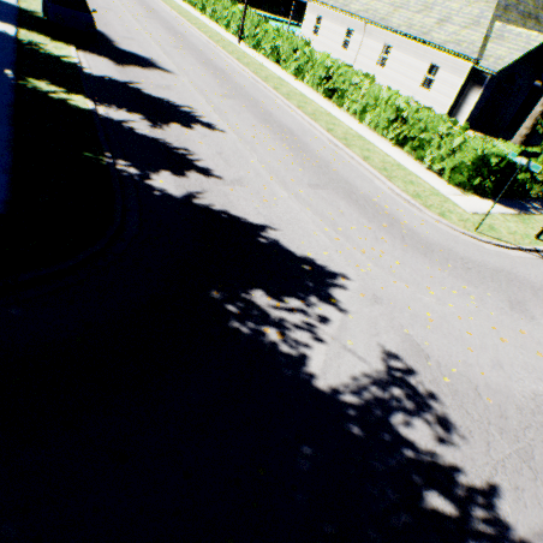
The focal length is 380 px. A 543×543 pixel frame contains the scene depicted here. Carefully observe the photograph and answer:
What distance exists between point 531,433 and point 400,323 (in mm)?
2635

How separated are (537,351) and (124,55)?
1951cm

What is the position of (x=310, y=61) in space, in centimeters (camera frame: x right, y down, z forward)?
(213, -1152, 2220)

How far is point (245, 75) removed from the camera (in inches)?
844

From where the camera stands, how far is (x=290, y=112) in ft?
58.3

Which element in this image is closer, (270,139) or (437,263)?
(437,263)

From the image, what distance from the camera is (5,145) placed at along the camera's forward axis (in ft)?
28.5

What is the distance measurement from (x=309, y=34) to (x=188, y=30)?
1440cm

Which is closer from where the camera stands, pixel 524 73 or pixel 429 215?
pixel 429 215

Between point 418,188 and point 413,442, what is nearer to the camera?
point 413,442

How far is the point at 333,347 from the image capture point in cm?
648

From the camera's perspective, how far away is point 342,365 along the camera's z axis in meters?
6.21

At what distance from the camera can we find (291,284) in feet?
24.9

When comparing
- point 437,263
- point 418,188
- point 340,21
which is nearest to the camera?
point 437,263

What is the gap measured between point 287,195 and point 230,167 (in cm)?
193

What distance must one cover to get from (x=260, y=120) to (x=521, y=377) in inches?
494

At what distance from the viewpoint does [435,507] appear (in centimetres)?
472

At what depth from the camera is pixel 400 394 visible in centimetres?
606

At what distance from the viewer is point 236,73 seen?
21.0m

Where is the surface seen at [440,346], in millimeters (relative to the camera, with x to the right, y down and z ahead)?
(3161, 1437, 7297)

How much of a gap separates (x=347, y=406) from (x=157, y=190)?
651 centimetres

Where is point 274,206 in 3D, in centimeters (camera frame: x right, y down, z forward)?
(7, -165, 1006)

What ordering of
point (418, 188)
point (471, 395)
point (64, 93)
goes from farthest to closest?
point (418, 188) → point (64, 93) → point (471, 395)
